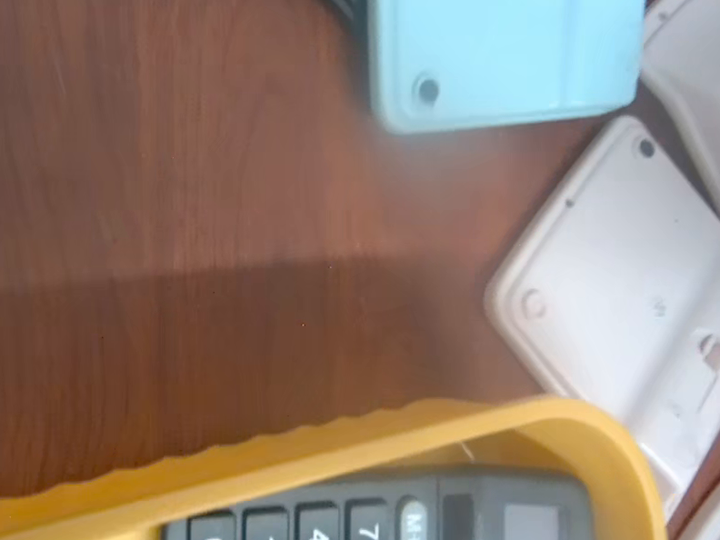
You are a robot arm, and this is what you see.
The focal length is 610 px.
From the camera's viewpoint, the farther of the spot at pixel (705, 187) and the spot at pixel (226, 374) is the spot at pixel (705, 187).
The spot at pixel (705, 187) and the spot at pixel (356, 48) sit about 185 mm from each other.
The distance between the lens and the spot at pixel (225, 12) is 202 mm.
